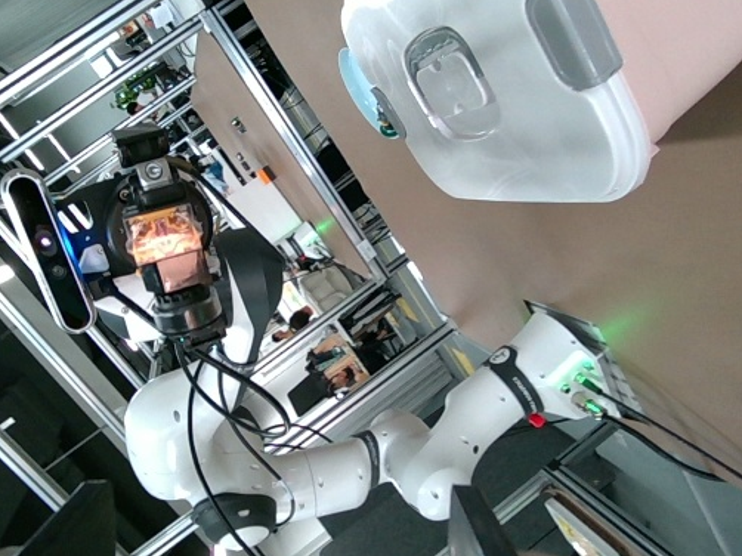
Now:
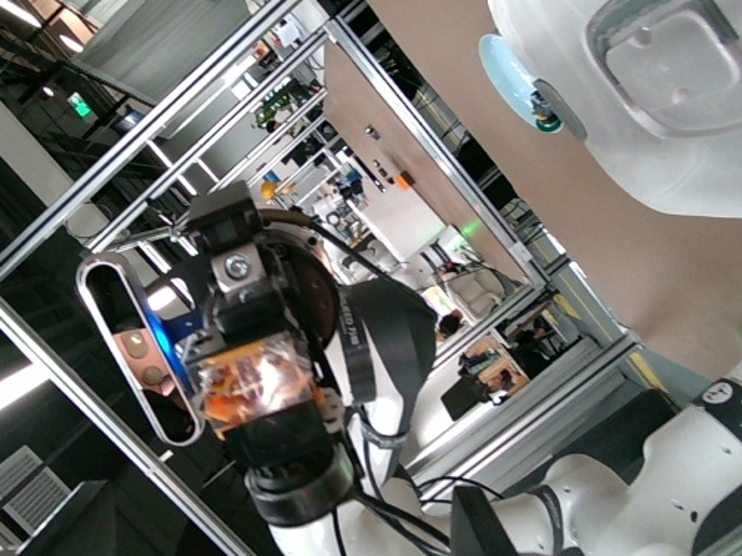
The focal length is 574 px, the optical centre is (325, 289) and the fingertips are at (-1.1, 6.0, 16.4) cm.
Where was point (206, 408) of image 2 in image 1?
[133, 249]
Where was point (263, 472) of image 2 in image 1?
[165, 298]
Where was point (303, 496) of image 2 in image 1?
[190, 312]
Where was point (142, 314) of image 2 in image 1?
[55, 223]
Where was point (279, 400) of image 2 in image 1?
[180, 247]
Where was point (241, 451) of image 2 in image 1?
[152, 280]
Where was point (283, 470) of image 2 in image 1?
[178, 296]
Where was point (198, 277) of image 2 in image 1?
[103, 196]
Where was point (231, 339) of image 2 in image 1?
[151, 208]
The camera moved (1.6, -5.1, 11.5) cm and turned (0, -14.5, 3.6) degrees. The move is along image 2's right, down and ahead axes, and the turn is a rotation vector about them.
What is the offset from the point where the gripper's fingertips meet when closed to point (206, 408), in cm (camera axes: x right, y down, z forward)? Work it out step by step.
In image 1: (133, 249)
Lens distortion: small
Corrected for the turn = (133, 249) rotated by (0, 14.5, -3.6) degrees = (283, 258)
Shift in y = 258 - 408 = -150 px
Pixels from centre = 258 - 289 = -31 px
Depth = (focal length * move down - pixels from centre * move ahead) / shift = (574 * (-5.1) - (-31) * 11.5) / (-150) = (-2927.4 - (-356.5)) / (-150) = -2570.9 / (-150) = 17.1 cm
Right of the camera = (x - centre x) * depth / focal length = (206 - 325) * 17.1 / 574 = -3.5 cm
Down from the camera = (y - centre y) * depth / focal length = (408 - 289) * 17.1 / 574 = 3.5 cm
From the fingertips = (right, down, depth) - fingertips = (-3.5, 3.5, 17.1) - (-1.1, 6.0, 16.4) = (-2.4, -2.5, 0.7) cm
Between the fingers? no
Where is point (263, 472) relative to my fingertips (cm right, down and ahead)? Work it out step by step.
In image 1: (165, 298)
Lens distortion: small
Corrected for the turn = (165, 298) rotated by (0, 14.5, -3.6) degrees = (315, 303)
Shift in y = 303 - 472 = -169 px
Pixels from centre = 303 - 289 = 14 px
Depth = (focal length * move down - pixels from centre * move ahead) / shift = (574 * (-5.1) - 14 * 11.5) / (-169) = (-2927.4 - 161) / (-169) = -3088.4 / (-169) = 18.3 cm
Right of the camera = (x - centre x) * depth / focal length = (263 - 325) * 18.3 / 574 = -2.0 cm
Down from the camera = (y - centre y) * depth / focal length = (472 - 289) * 18.3 / 574 = 5.8 cm
From the fingertips = (right, down, depth) - fingertips = (-2.0, 5.8, 18.3) - (-1.1, 6.0, 16.4) = (-0.9, -0.2, 1.9) cm
Between the fingers? no
